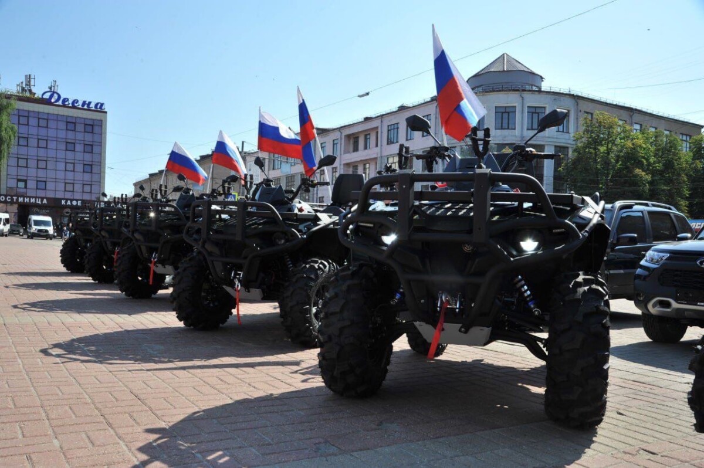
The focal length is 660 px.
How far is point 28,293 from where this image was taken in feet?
36.0

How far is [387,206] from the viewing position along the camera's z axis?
4973 mm

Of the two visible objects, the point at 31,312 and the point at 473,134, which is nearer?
the point at 473,134

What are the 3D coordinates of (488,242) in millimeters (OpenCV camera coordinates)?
(806, 50, 3869)

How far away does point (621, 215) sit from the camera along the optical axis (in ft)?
32.9

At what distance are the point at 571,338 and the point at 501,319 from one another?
73 cm

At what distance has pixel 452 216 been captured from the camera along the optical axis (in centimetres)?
422

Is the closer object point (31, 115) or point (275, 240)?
point (275, 240)

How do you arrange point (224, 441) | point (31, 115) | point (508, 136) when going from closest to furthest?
point (224, 441), point (508, 136), point (31, 115)

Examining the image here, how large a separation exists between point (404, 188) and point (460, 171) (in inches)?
54.9

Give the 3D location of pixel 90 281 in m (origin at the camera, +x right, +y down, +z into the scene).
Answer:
(-5.65, 1.02, 14.23)

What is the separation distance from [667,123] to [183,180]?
186 ft

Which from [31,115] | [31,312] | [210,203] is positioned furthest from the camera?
[31,115]

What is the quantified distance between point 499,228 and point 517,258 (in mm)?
221

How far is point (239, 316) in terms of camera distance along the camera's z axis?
23.2ft

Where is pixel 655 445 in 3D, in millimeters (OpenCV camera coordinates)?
(1792, 1249, 3885)

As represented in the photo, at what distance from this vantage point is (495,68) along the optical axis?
50375mm

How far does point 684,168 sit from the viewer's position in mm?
46562

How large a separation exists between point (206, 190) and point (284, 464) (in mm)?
17432

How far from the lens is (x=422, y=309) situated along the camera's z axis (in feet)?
14.2

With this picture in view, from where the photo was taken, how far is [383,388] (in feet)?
16.5

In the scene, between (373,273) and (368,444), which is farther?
(373,273)

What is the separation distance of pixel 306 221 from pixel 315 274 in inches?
39.2
